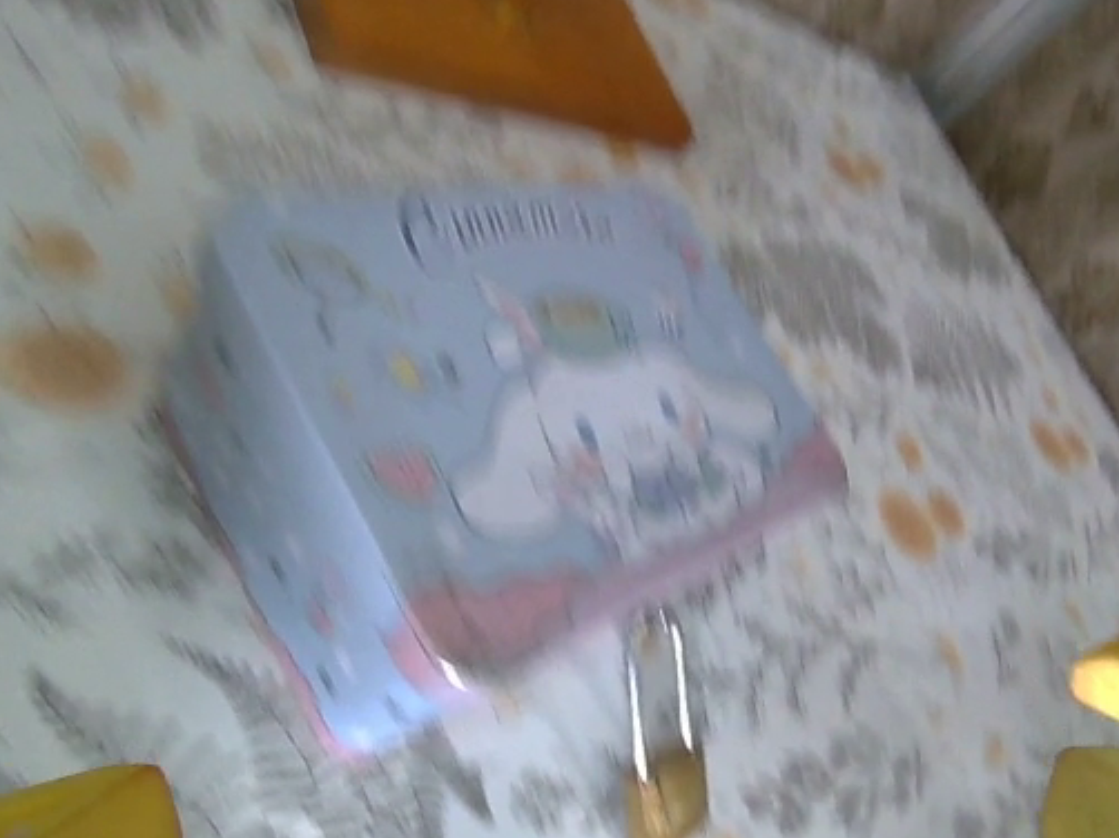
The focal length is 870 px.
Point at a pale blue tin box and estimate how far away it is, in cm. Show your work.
Location: (478, 420)
Endpoints: (370, 195), (595, 620)
Apparent size = √((595 − 370)² + (620 − 195)²) = 481 px
True size ≈ 12.3 cm
Distance = focal length × true size ÷ apparent size = 870 × 12.3 ÷ 481 = 22.2 cm
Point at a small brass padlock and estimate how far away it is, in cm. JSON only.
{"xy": [665, 792], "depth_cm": 25.5}
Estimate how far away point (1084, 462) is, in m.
0.60
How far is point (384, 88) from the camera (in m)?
0.37
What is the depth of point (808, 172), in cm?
57.9
